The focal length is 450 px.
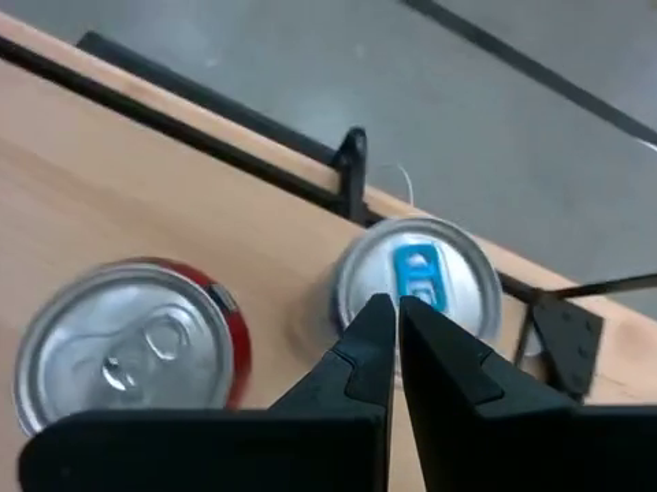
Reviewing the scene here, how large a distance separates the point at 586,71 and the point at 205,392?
1.775 m

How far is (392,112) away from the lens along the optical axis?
1.280 metres

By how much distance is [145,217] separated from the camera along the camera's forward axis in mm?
253

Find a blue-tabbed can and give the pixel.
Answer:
(416, 284)

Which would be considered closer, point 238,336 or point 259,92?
point 238,336

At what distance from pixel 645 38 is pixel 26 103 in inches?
80.06

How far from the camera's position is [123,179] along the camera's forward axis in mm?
255

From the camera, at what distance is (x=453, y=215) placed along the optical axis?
4.061ft

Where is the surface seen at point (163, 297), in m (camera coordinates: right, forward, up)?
(-0.046, 0.129, -0.014)

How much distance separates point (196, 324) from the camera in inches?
5.06

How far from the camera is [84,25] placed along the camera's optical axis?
1.168 m

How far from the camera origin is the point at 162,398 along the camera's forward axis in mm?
122

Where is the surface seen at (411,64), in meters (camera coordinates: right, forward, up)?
(0.254, 1.333, 0.554)

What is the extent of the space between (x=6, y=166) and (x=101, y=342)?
0.580 ft

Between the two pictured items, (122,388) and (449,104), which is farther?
(449,104)

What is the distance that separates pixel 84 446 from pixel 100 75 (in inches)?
12.29

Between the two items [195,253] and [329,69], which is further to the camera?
[329,69]

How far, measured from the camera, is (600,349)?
0.333 metres
